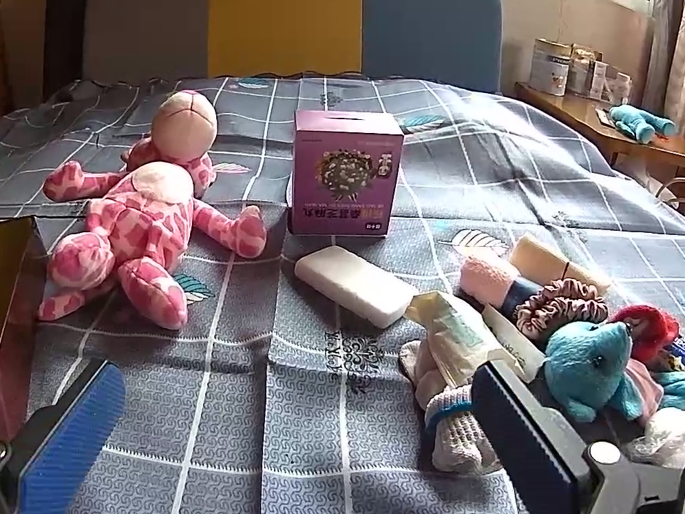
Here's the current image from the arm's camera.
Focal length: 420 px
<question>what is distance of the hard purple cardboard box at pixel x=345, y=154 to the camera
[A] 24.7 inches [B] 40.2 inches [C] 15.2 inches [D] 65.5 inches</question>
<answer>[C] 15.2 inches</answer>
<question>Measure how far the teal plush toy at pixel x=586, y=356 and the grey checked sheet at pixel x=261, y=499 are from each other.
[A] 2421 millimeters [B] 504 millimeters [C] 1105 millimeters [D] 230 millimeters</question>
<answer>[D] 230 millimeters</answer>
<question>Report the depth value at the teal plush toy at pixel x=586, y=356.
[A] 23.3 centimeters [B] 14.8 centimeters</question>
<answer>[A] 23.3 centimeters</answer>
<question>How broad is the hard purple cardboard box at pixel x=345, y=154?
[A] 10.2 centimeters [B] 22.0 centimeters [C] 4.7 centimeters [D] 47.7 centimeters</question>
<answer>[A] 10.2 centimeters</answer>
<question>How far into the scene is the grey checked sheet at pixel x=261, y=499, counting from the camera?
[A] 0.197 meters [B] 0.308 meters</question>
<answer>[A] 0.197 meters</answer>
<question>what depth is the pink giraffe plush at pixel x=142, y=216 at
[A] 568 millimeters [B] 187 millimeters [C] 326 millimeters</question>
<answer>[C] 326 millimeters</answer>
